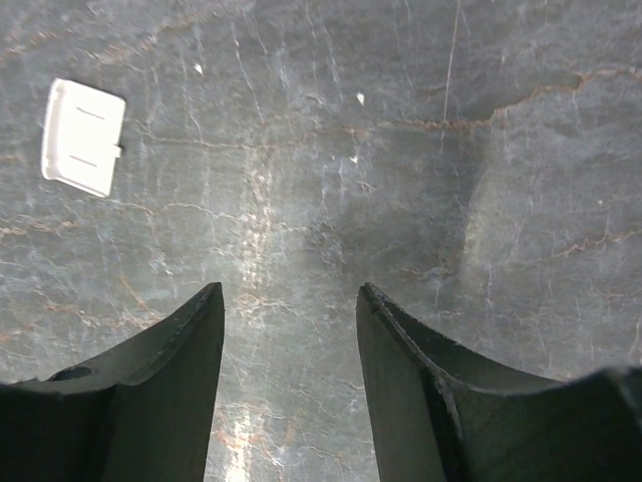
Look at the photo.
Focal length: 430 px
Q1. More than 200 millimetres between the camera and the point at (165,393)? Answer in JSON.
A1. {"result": false}

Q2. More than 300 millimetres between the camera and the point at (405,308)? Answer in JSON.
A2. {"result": false}

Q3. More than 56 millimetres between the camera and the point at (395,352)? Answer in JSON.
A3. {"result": true}

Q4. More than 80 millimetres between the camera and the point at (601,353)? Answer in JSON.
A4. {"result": true}

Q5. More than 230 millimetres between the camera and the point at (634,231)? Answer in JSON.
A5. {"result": false}

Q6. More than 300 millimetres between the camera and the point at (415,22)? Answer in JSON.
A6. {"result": false}

